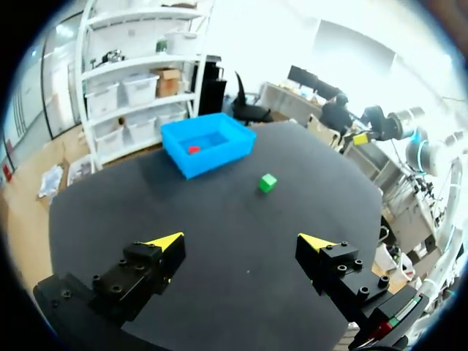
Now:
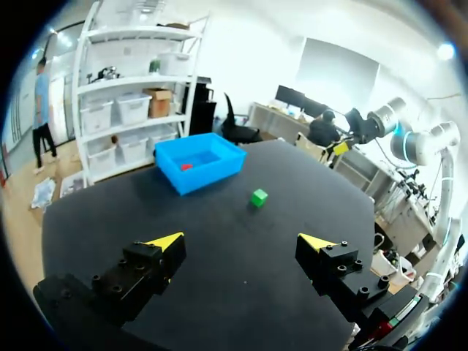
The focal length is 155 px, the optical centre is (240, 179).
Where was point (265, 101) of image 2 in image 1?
[276, 81]
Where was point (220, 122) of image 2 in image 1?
[230, 100]
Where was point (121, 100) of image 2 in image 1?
[127, 81]
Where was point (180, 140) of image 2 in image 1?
[188, 121]
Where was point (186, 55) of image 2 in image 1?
[194, 34]
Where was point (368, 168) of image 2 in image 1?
[379, 157]
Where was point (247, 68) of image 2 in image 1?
[259, 47]
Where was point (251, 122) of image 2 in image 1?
[262, 101]
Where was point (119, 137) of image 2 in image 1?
[126, 118]
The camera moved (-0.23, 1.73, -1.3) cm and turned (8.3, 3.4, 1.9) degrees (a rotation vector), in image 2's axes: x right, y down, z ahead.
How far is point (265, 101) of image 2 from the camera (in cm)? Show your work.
Match in image 1: (276, 81)
Lens distortion: too large to triangulate
Estimated depth ≈ 289.2 cm
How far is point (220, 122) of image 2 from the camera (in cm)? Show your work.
Match in image 1: (230, 100)
Lens distortion: too large to triangulate
Estimated depth ≈ 211.2 cm
